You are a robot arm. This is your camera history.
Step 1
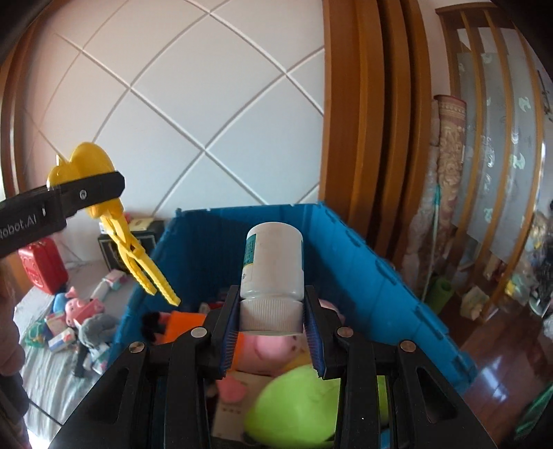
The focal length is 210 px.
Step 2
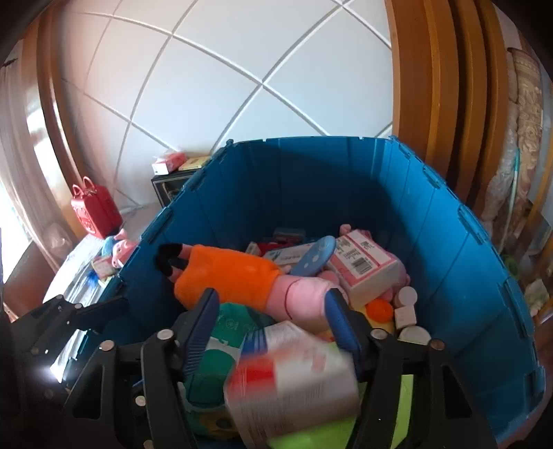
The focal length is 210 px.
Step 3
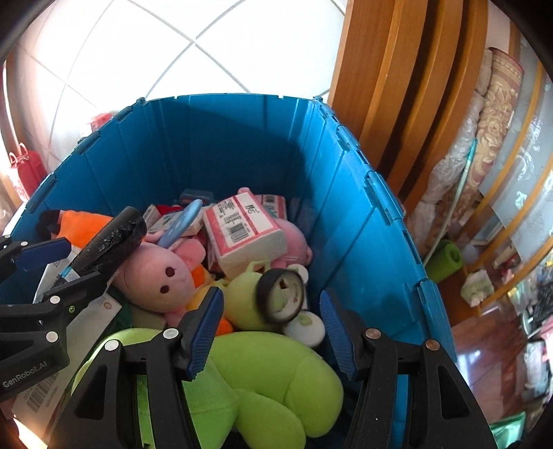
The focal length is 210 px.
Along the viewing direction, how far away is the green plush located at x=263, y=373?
122 mm
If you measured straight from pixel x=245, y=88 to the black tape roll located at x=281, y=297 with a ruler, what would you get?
637 mm
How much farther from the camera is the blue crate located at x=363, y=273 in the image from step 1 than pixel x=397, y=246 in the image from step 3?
225 mm
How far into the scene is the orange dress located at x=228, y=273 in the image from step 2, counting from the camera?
210 mm
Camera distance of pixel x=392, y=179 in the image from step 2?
400 mm
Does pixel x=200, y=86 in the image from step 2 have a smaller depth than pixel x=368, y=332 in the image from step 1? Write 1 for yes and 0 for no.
0
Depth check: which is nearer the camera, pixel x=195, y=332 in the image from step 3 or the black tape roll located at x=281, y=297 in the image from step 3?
Pixel x=195, y=332 in the image from step 3
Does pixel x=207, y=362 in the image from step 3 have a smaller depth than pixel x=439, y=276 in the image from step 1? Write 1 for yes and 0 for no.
1
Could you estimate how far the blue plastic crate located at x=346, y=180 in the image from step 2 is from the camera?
489 mm
